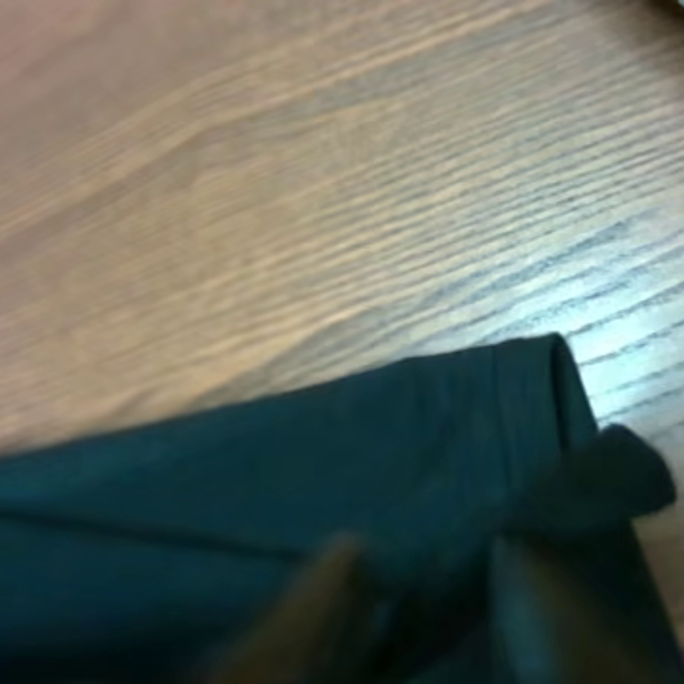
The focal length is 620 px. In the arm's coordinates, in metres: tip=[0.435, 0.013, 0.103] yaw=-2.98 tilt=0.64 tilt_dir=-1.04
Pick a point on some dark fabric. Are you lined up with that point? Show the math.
Dark fabric: at (75, 561)
Where the gripper would land if lowered vertically: (519, 500)
Error right in the picture ≈ -0.176 m
Error up in the picture ≈ -0.029 m
Picture right, in the arm's axes = (cos(yaw), sin(yaw)) = (cos(-2.98), sin(-2.98)) = (-0.987, -0.161)
Picture up, in the arm's axes = (-sin(yaw), cos(yaw)) = (0.161, -0.987)
Move = error right × picture right + error up × picture up = -0.176 × (-0.987, -0.161) + (-0.029) × (0.161, -0.987) = (0.169, 0.057) m
Target = tip + move = (0.435, 0.013) + (0.169, 0.057) = (0.604, 0.070) m
Distance to move = √(0.169² + 0.057²) = 0.178 m
Lined up (within 0.02 m)? 0.178 ≥ 0.02, so no
